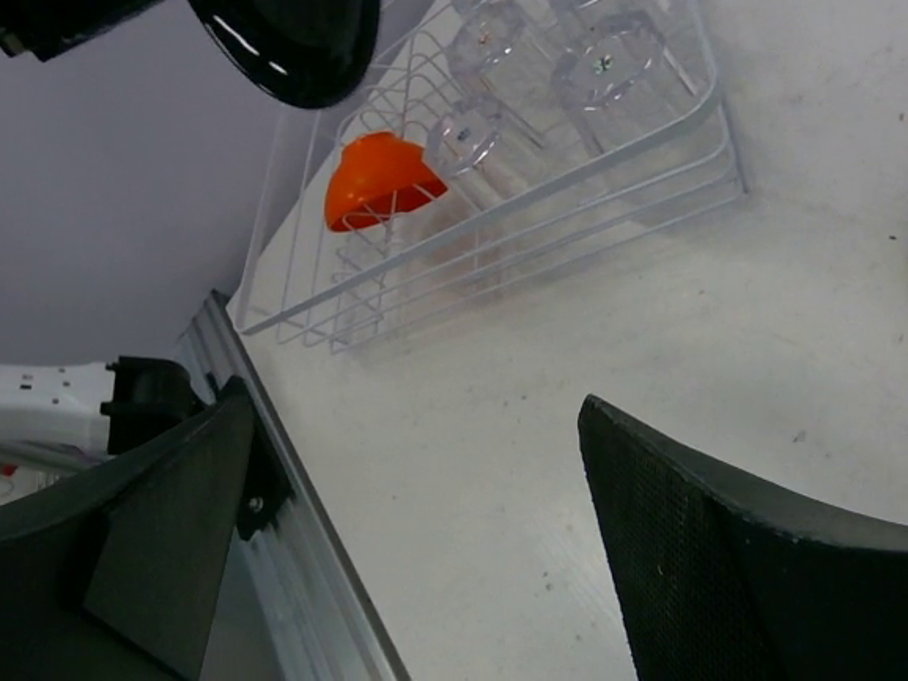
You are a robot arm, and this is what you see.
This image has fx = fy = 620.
forward gripper travel left to the rack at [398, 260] - 0.206 m
lateral gap from the jaws to the rack - Left by 0.011 m
